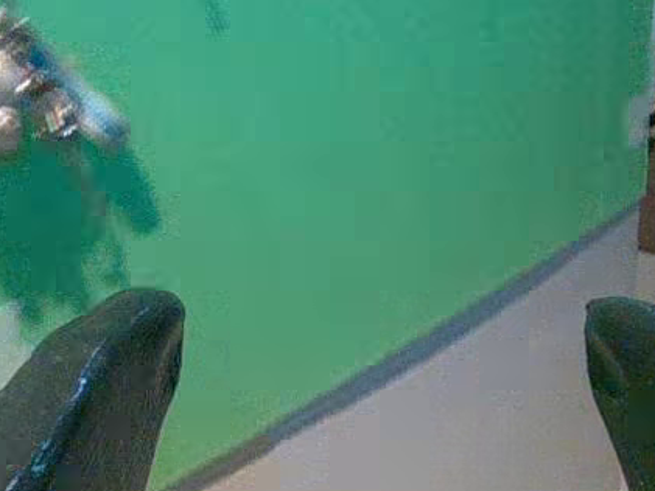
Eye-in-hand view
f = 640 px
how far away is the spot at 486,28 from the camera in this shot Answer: 0.459 m
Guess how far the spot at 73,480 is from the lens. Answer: 0.064 m
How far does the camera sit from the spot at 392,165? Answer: 0.442 m
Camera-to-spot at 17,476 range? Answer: 0.058 m
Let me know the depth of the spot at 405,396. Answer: 0.535 m
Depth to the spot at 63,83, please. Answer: 0.292 m
